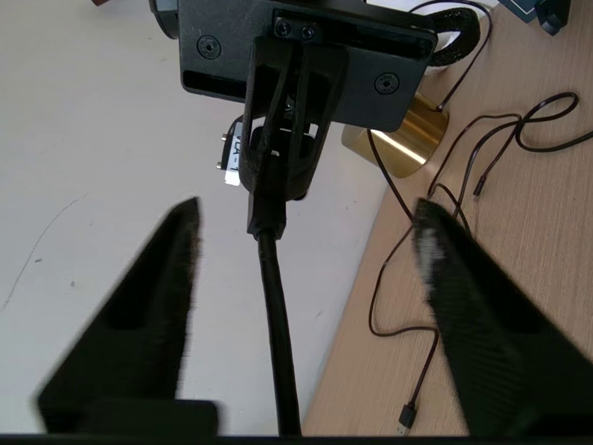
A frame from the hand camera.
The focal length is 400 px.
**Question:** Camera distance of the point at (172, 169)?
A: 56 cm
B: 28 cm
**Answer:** A: 56 cm

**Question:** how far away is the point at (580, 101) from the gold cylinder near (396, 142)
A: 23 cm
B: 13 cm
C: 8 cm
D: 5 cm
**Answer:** A: 23 cm

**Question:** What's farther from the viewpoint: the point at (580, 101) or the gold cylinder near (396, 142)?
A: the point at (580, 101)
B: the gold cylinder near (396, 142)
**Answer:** B: the gold cylinder near (396, 142)

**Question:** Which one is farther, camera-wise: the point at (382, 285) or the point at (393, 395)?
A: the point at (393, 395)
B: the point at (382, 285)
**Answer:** B: the point at (382, 285)

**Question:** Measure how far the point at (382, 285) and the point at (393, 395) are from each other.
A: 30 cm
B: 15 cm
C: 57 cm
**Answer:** B: 15 cm

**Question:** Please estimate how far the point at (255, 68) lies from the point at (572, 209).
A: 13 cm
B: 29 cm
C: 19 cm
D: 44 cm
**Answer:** B: 29 cm

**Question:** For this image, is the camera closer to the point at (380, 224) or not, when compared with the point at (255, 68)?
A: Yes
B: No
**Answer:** B: No

